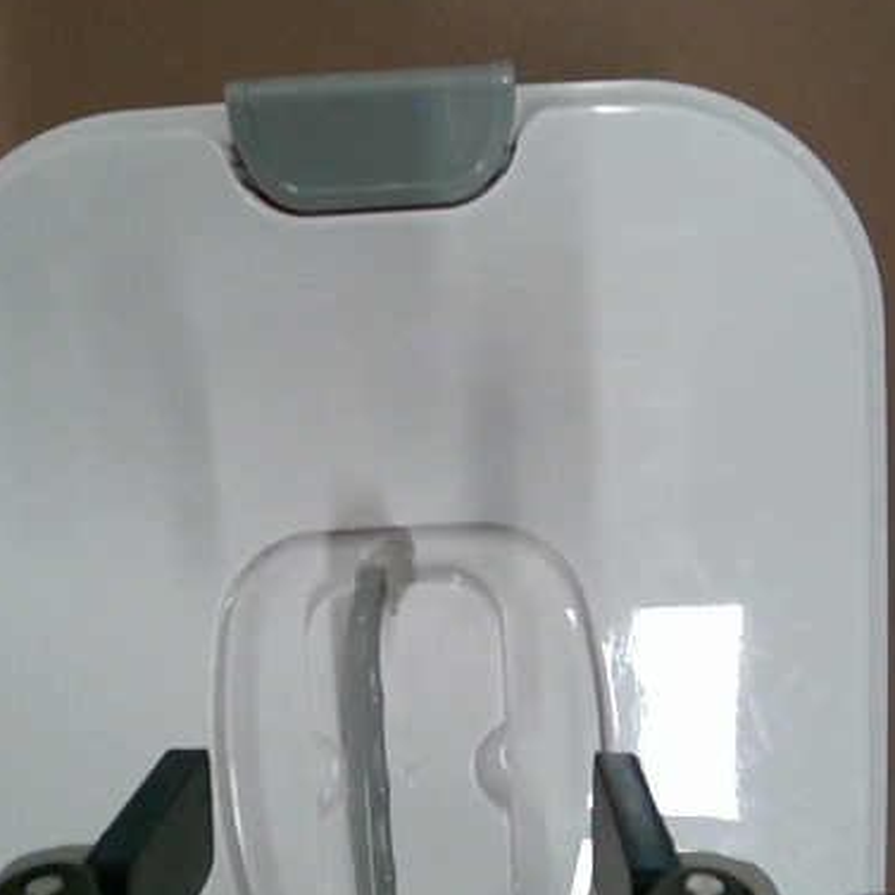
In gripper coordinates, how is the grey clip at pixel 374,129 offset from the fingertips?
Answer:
0.8 cm to the left, then 13.4 cm up, then 5.0 cm forward
